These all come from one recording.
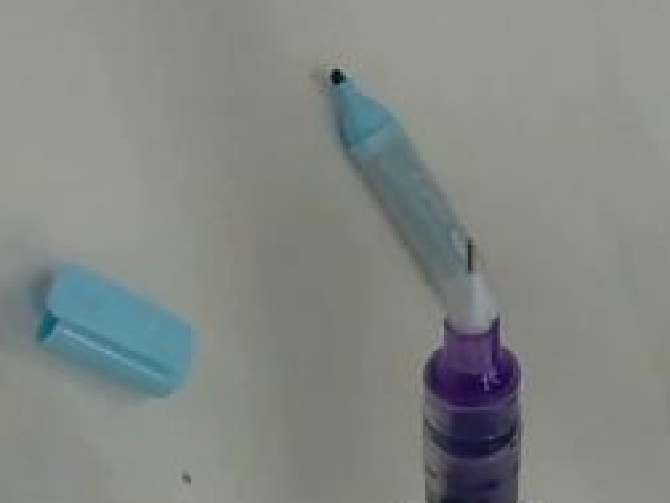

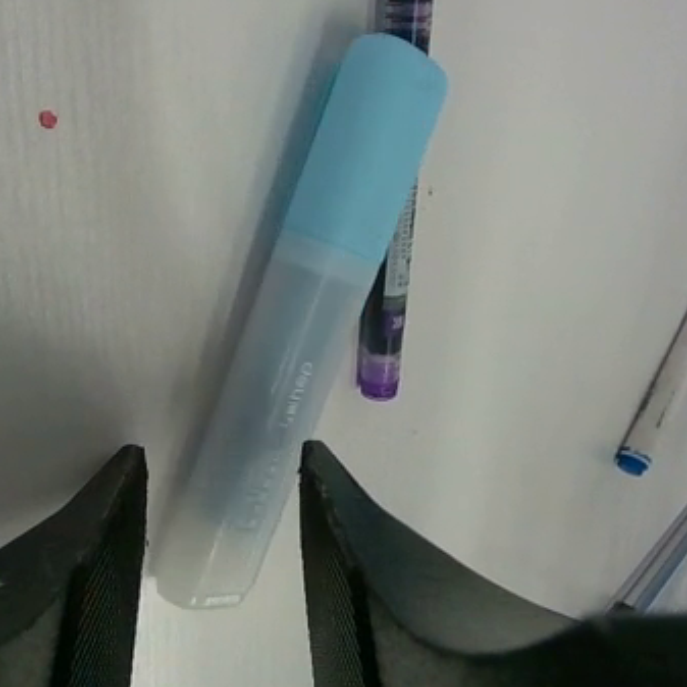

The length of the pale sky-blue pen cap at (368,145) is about 0.040 m.
